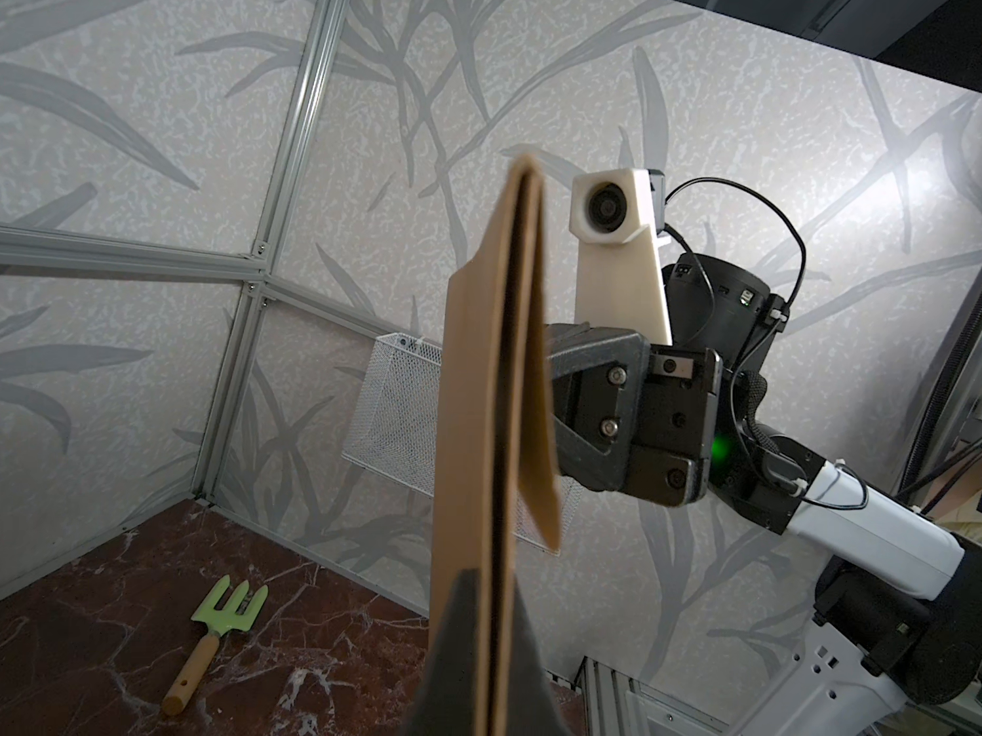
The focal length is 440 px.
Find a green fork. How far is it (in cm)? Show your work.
Position in the image: (223, 619)
Opposite edges: (162, 701), (248, 584)
Apparent size = sqrt((248 - 162)^2 + (701 - 584)^2) = 145 px
Actual size ≈ 16.8 cm
Distance = focal length * actual size / apparent size = 440 * 16.8 / 145 = 51.0 cm
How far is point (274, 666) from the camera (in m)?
0.535
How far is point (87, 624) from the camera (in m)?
0.502
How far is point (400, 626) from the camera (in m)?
0.661
